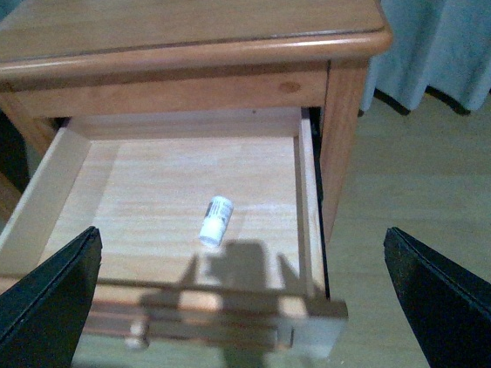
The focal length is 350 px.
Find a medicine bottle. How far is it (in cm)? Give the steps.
Pixel: (214, 220)
Endpoints: (206, 246), (225, 197)
Size in pixels = √((225 − 206)² + (246 − 197)²) = 53 px
Real size ≈ 6.4 cm
Distance = focal length × real size ÷ size in pixels = 350 × 6.4 ÷ 53 = 42.3 cm
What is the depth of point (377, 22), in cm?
32.1
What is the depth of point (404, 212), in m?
0.743
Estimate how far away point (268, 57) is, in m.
0.332
